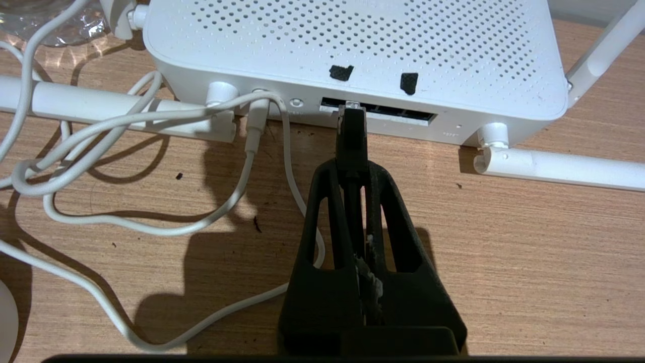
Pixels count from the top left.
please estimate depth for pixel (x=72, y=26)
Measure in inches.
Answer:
6.4 inches
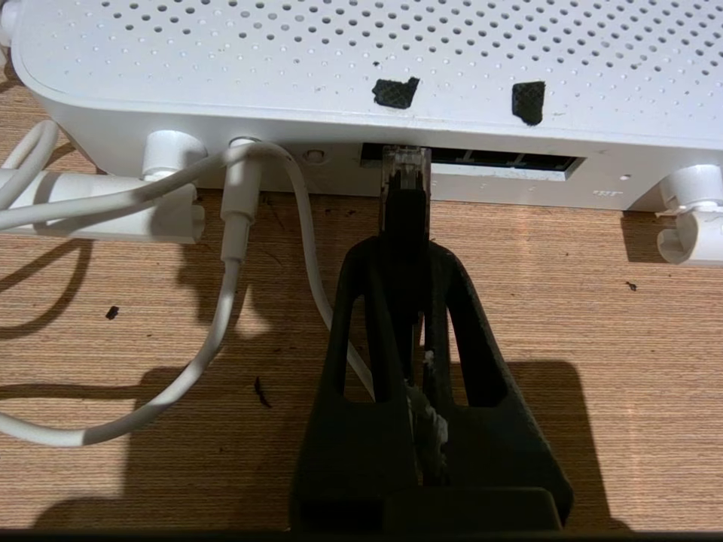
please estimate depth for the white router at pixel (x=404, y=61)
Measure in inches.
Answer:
4.3 inches
